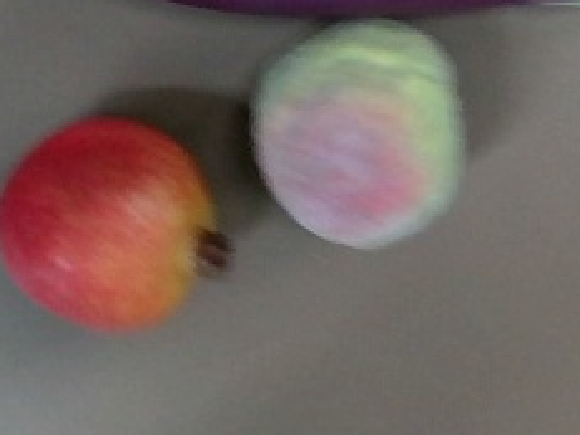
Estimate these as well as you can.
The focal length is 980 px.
### Shifting my gaze from the pomegranate to the mottled fruit seen at [360, 134] in this shot, do my eyes move left or right?
Right

### Which way could the mottled fruit seen at [360, 134] slide in the image and risk hitting the pomegranate, right or left?
Left

